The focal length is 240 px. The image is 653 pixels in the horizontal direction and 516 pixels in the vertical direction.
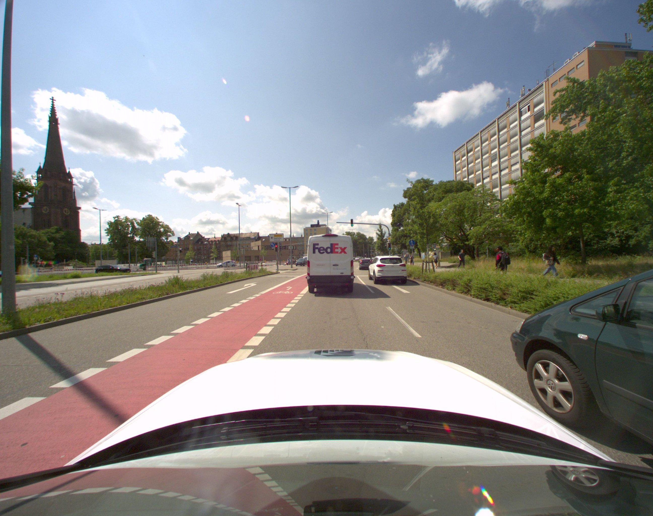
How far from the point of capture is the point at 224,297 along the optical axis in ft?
32.4

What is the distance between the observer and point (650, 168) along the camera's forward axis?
34.0ft

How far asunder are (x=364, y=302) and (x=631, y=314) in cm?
704

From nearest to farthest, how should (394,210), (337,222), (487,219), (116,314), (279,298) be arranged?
(116,314), (279,298), (487,219), (337,222), (394,210)

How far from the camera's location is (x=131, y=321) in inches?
242

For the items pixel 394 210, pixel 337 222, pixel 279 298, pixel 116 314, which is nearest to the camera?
pixel 116 314

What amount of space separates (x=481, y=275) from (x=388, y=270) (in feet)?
17.1

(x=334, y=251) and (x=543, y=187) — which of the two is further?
(x=543, y=187)

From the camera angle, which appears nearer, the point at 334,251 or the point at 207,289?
the point at 334,251

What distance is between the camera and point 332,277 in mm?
9876

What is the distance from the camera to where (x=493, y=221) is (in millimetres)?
23032

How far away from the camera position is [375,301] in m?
8.49

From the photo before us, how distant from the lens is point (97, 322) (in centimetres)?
595

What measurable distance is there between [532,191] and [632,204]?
11.7ft

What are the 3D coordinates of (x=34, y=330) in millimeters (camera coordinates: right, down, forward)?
(-6388, 1566, 5254)

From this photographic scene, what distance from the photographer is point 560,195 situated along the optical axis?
12481 mm

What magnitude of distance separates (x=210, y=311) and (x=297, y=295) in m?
3.50

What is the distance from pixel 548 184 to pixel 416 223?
6326 millimetres

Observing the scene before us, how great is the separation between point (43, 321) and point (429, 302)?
33.6ft

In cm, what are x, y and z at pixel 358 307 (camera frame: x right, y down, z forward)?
(84, 155, 751)

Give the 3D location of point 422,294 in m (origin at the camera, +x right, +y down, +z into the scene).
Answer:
(3.67, 1.52, 9.85)

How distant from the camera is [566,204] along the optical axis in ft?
41.1

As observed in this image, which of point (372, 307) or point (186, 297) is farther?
point (186, 297)
